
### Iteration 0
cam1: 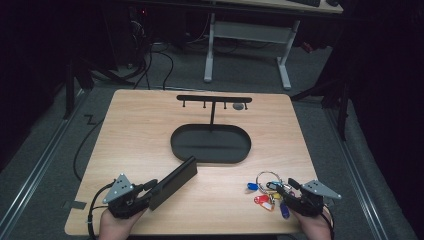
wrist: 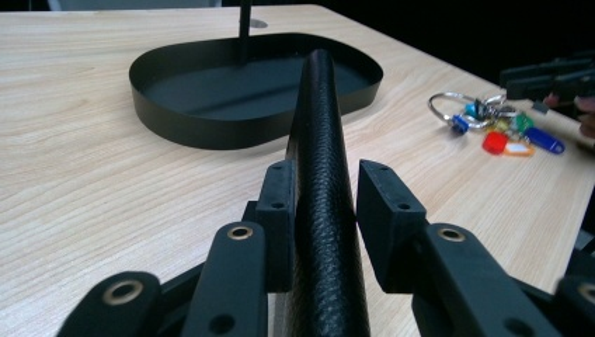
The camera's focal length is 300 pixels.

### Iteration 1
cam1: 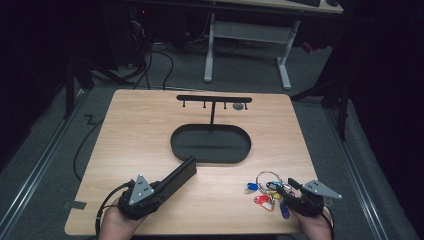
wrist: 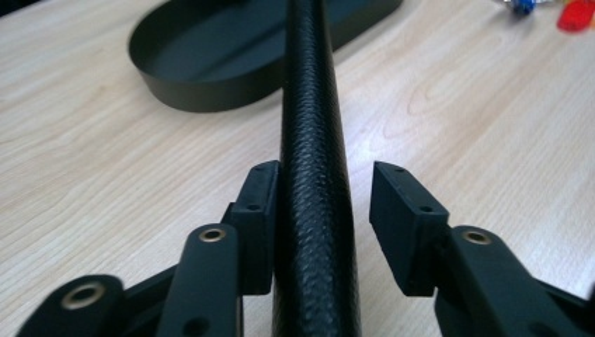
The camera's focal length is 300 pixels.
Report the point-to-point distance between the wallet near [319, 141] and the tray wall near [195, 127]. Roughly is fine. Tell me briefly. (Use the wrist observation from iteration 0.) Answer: roughly 13 cm
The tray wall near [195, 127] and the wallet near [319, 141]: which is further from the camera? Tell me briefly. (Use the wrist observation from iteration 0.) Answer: The tray wall, I'd say.
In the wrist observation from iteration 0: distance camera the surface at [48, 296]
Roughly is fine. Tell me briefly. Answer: Around 15 cm.
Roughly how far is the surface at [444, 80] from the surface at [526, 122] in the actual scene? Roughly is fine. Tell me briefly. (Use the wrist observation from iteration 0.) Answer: My estimate is 15 cm.
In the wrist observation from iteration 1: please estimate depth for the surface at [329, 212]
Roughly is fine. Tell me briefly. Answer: Its depth is about 9 cm.
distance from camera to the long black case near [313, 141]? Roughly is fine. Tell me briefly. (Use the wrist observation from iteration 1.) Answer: 11 cm or so.
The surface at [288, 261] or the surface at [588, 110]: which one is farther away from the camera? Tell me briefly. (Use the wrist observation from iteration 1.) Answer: The surface at [588, 110], it's more distant.
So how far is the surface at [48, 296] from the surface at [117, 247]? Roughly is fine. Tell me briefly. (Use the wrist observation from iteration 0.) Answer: 4 cm or so.
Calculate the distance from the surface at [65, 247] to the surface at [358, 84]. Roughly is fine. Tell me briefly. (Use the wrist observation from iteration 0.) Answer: Roughly 35 cm in a straight line.
